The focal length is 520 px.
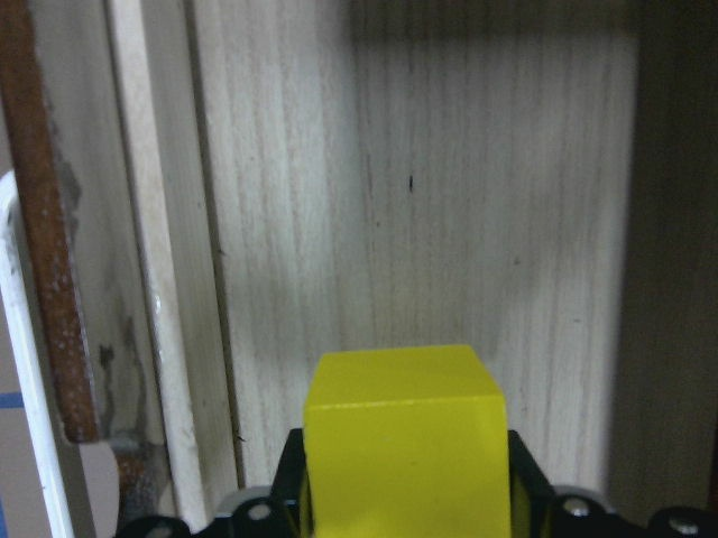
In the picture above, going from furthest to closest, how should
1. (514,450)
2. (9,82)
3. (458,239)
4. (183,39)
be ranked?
1. (458,239)
2. (183,39)
3. (514,450)
4. (9,82)

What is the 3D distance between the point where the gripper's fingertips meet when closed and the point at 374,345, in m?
0.044

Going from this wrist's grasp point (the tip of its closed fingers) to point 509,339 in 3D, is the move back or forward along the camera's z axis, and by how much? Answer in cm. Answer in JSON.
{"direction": "forward", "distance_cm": 3.3}

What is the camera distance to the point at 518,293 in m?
0.189

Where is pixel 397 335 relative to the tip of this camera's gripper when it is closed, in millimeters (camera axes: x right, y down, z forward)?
(1, -34, 31)

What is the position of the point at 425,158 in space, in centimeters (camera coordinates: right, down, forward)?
(2.2, -3.9, 17.8)

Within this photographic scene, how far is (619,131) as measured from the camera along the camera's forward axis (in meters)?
0.179

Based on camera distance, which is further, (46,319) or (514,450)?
(514,450)

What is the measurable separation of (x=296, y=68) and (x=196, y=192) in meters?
0.052

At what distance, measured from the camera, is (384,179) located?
0.179 m

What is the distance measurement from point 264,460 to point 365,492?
0.278 feet

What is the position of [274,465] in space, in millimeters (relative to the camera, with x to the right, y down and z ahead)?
(-34, 75, 200)

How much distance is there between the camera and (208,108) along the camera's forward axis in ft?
0.561

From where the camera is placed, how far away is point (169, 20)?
15.0 centimetres

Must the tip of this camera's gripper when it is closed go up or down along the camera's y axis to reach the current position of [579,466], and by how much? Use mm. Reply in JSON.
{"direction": "down", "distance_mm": 20}

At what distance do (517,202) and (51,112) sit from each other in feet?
0.462

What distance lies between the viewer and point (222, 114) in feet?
0.564

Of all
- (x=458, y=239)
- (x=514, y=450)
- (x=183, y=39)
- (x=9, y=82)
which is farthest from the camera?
(x=458, y=239)

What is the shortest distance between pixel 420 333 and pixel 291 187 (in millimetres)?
70

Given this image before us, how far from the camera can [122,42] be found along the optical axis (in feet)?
0.424

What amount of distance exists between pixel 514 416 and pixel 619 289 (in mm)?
62

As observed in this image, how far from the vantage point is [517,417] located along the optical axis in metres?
0.200

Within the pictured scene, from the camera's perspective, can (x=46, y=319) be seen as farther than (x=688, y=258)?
No

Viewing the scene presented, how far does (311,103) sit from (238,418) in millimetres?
117

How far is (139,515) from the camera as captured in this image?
14.1 centimetres

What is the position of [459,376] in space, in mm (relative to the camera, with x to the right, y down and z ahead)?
(26, 28, 138)
